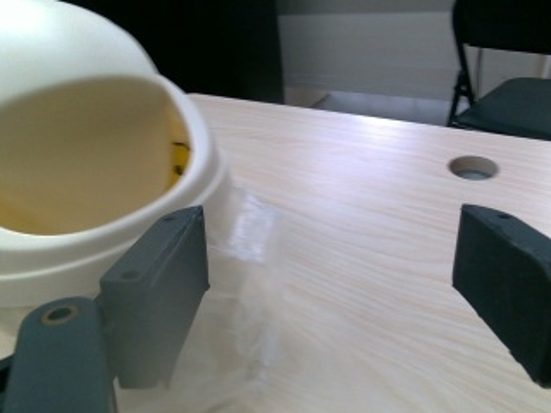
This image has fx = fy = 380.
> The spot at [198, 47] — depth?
around 60.3in
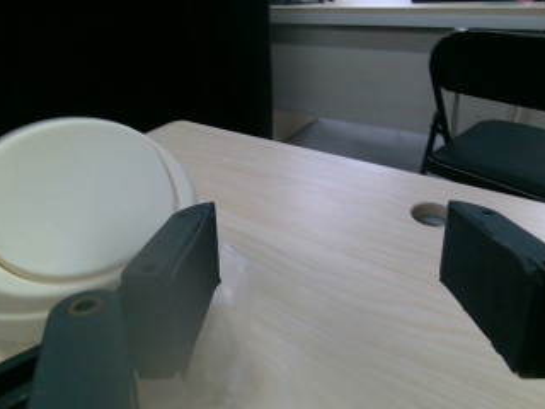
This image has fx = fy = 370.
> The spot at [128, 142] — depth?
around 8.2in
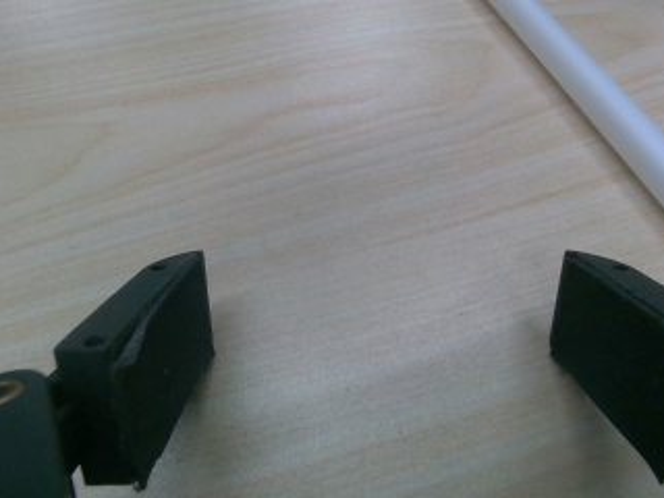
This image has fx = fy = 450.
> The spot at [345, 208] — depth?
around 4.9in
